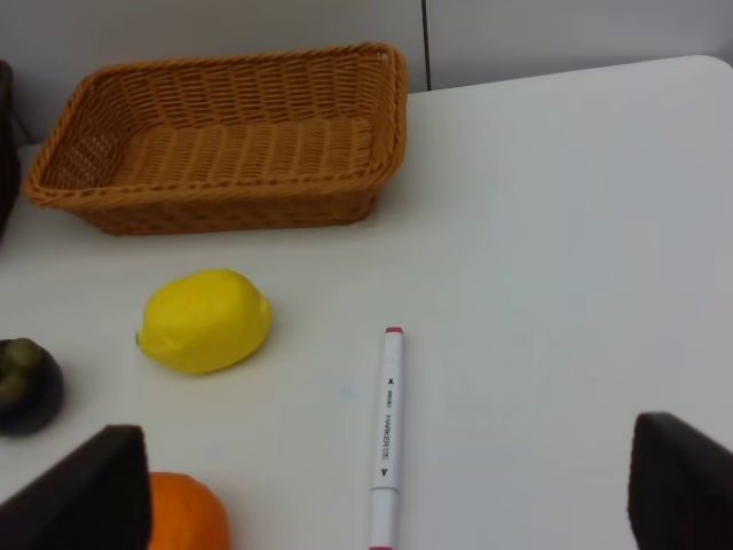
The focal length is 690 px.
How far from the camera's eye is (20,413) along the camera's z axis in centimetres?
43.3

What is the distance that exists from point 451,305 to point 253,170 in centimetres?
24.2

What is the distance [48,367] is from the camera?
1.491 ft

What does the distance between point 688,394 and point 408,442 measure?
0.560 ft

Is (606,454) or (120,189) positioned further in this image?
(120,189)

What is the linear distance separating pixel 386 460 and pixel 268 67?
392 millimetres

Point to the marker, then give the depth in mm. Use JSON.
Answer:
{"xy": [387, 434], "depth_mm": 412}

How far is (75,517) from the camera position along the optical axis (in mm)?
95

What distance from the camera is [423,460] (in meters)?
0.411

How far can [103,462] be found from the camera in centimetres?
10.3

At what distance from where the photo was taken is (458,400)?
0.436m

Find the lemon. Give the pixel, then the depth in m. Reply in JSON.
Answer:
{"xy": [206, 321], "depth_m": 0.435}

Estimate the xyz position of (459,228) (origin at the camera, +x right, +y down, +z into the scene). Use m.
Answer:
(0.075, -0.040, 0.540)

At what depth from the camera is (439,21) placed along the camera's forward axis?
655 mm

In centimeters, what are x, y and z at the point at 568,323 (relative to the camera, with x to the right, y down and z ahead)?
(13.7, 2.9, 46.5)

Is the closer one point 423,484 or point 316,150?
point 423,484

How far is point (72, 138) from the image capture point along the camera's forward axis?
60.4cm

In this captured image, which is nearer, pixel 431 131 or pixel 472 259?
pixel 472 259

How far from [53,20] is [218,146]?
194mm
